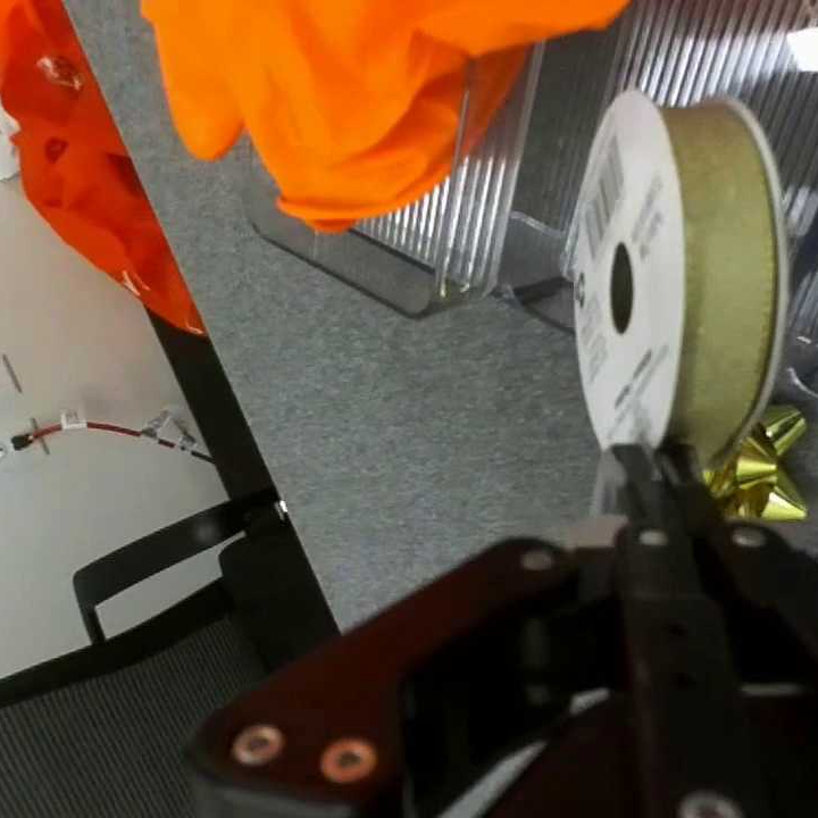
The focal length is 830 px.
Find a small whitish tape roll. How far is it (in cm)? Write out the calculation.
Location: (679, 265)
Opposite edges: (664, 439), (694, 107)
Size in the image = √((694 - 664)² + (439 - 107)²) = 333 px
Actual size ≈ 6.3 cm
Depth = focal length × actual size / size in the image = 830 × 6.3 / 333 = 15.7 cm
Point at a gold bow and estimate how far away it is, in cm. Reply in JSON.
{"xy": [756, 490], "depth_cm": 28.1}
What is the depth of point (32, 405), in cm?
155.3
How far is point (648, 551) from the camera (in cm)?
12.3
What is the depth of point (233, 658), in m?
1.130
